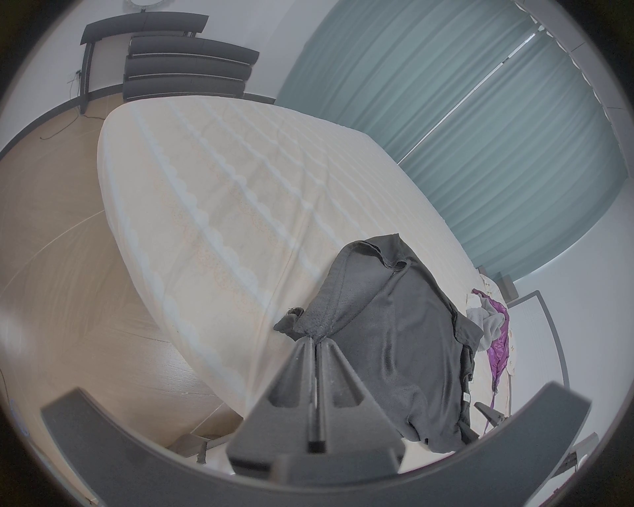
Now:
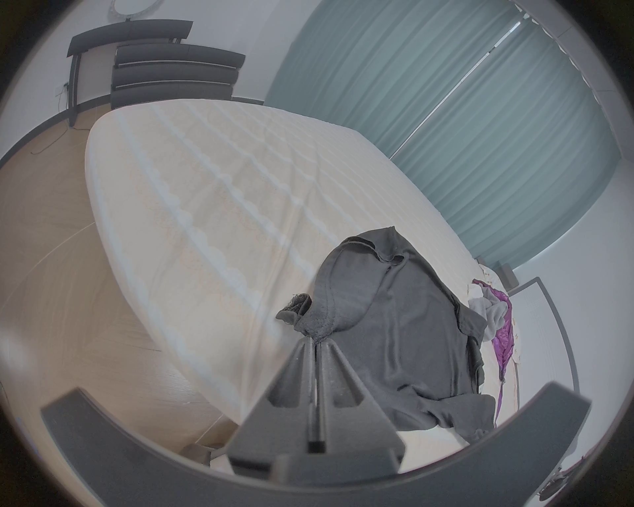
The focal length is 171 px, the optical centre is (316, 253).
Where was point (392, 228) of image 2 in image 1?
[396, 235]
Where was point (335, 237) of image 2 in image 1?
[341, 241]
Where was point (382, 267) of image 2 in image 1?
[385, 272]
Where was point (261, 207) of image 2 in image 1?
[273, 210]
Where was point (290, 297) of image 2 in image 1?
[297, 298]
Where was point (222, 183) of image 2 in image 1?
[237, 184]
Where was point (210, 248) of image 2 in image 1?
[224, 247]
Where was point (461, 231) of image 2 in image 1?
[464, 241]
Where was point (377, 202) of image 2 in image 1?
[384, 209]
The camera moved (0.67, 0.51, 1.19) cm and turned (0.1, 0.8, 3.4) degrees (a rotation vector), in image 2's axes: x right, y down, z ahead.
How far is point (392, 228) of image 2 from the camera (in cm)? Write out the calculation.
Same point in image 1: (396, 235)
Lens distortion: small
Corrected for the turn = (396, 235) rotated by (-0.1, -0.8, -3.4) degrees = (392, 231)
Parallax in y = 231 - 228 = 3 px, too small to triangulate
Depth ≈ 34.0 cm
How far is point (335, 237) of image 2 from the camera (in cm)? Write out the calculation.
Same point in image 1: (341, 241)
Lens distortion: small
Corrected for the turn = (341, 241) rotated by (-0.1, -0.8, -3.4) degrees = (338, 240)
Parallax in x = 338 - 335 = 3 px, too small to triangulate
Depth ≈ 25.8 cm
